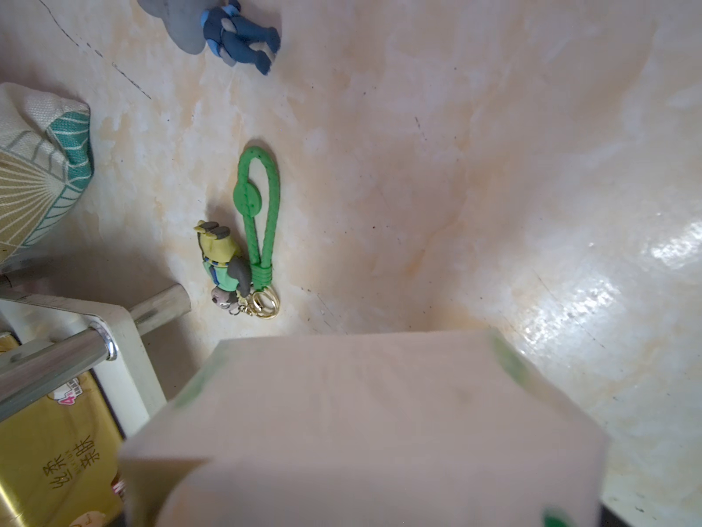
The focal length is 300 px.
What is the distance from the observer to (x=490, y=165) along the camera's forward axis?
0.13 m

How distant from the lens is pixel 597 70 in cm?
10.5

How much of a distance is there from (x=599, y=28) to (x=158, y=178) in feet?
0.92

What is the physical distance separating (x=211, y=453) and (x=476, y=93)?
0.15m

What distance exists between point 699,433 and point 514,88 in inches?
6.49

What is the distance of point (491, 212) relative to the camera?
0.452 feet

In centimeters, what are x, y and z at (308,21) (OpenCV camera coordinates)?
(-2.1, -11.2, 14.6)

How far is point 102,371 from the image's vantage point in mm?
253

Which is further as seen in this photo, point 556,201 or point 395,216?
point 395,216

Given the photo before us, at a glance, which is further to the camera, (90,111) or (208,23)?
(90,111)

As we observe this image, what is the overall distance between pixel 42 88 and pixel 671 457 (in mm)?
510

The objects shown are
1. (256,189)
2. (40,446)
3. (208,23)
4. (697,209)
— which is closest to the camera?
(697,209)

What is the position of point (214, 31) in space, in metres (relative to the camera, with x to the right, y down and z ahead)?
(-0.069, -0.110, 0.150)

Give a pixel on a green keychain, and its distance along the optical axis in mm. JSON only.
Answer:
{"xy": [253, 229], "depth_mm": 206}

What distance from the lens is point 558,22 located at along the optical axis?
4.16 inches

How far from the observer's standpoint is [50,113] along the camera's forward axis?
23.9 cm

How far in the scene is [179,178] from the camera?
22.8 cm

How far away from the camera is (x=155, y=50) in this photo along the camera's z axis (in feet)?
0.65

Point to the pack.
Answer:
(367,433)
